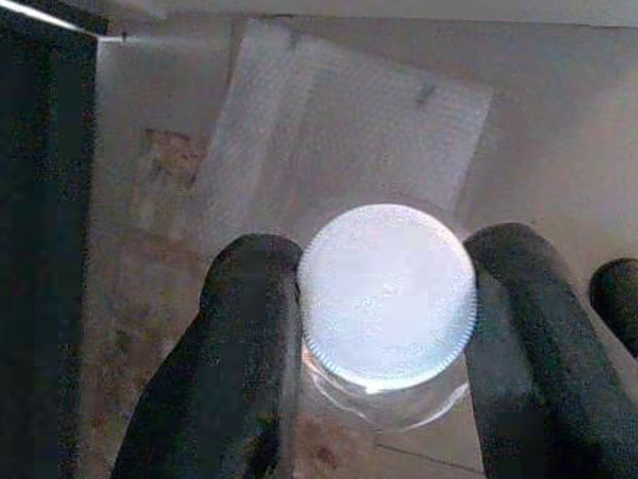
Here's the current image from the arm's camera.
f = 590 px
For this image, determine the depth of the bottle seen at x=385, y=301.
8.9cm
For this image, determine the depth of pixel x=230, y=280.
8.6cm
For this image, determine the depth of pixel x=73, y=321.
79.5cm
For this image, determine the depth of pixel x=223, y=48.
70.6cm
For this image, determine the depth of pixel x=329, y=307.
9.1cm
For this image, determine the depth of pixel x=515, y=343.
7.2cm
